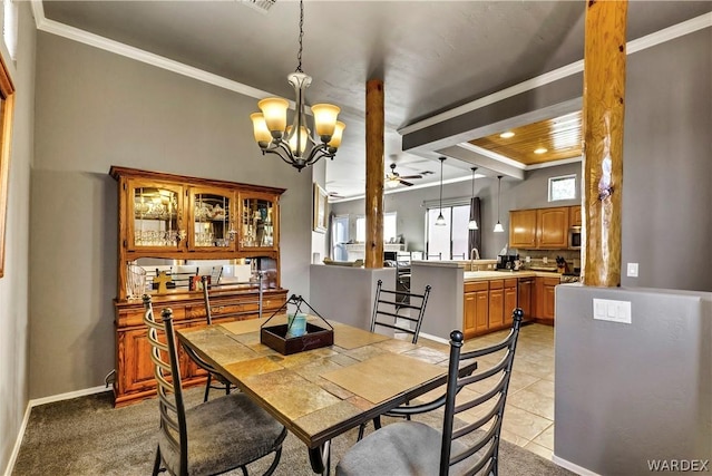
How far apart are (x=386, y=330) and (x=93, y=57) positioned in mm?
4101

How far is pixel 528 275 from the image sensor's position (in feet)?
19.4

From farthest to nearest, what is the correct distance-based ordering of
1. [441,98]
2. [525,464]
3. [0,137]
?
1. [441,98]
2. [525,464]
3. [0,137]

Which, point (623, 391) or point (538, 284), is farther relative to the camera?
point (538, 284)

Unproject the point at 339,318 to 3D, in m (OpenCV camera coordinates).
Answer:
(-0.20, 0.93, 4.05)

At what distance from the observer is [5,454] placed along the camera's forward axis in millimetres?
1898

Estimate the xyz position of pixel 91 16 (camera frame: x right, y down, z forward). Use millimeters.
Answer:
(-2064, -1732, 2717)

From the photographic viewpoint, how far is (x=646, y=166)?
2.90 metres

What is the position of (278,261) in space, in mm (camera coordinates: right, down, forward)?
(-849, 255, 3786)

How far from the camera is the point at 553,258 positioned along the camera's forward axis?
6.63m

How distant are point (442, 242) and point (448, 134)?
4.94m

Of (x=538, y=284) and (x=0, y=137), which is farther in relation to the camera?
(x=538, y=284)

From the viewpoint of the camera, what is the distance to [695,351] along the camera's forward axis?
1.70 meters

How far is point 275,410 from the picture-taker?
1179 mm

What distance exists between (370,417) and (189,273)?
2.90 m

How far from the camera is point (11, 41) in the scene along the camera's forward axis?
2.03 metres

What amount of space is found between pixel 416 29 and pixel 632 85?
1927 mm

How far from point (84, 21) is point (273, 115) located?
6.68 ft

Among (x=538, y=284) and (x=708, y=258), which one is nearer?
(x=708, y=258)

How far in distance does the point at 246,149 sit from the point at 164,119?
841mm

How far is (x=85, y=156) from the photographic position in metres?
2.96

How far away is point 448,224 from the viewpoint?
8.94 metres

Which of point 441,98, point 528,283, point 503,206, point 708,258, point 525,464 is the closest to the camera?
point 525,464
